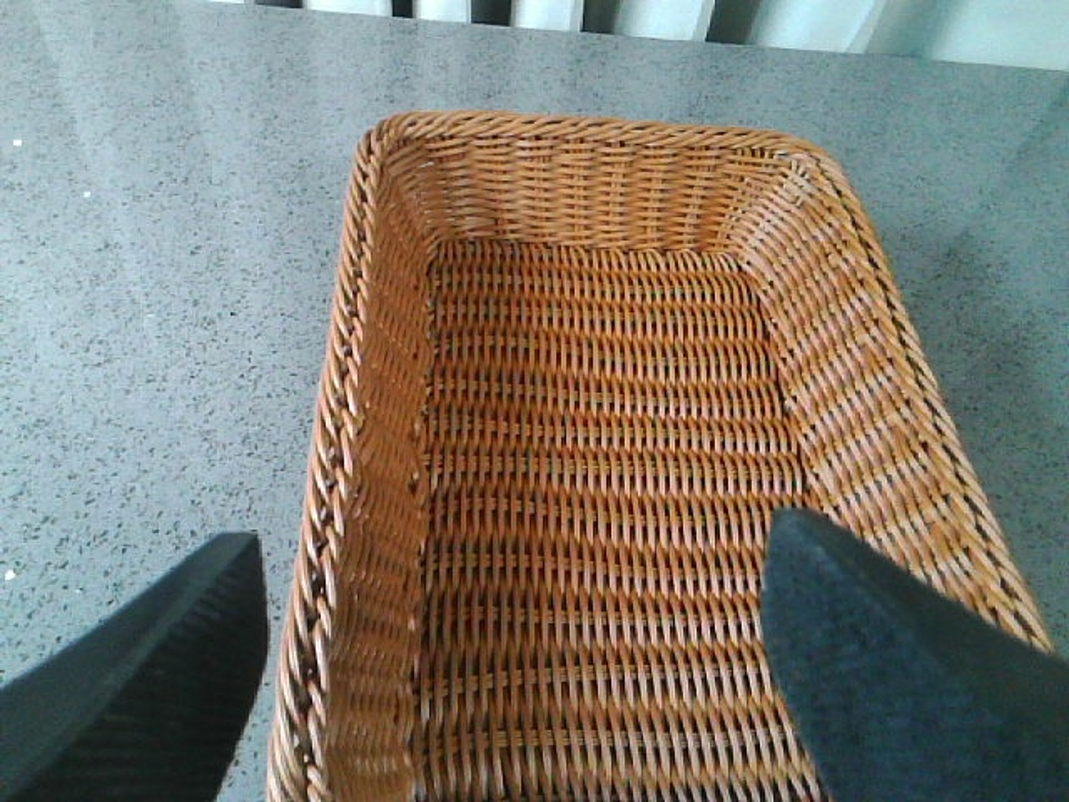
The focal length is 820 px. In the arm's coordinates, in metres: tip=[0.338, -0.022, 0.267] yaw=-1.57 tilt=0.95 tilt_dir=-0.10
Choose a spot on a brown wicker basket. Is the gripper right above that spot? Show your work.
Brown wicker basket: at (622, 338)
Where the gripper would land: (432, 783)
Gap right in the image ≈ 0.076 m
Gap up in the image ≈ 0.196 m
Image right, in the arm's axes = (cos(yaw), sin(yaw)) = (cos(-1.57), sin(-1.57)) = (0.001, -1.000)
Image up, in the arm's axes = (-sin(yaw), cos(yaw)) = (1.000, 0.001)
Move = gap right · image right + gap up · image up = 0.076 · (0.001, -1.000) + 0.196 · (1.000, 0.001) = (0.196, -0.076) m
Goal = tip + move = (0.338, -0.022) + (0.196, -0.076) = (0.534, -0.098) m
Distance to move = √(0.196² + (-0.076)²) = 0.210 m
Lined up (within 0.02 m)? 0.210 ≥ 0.02, so no
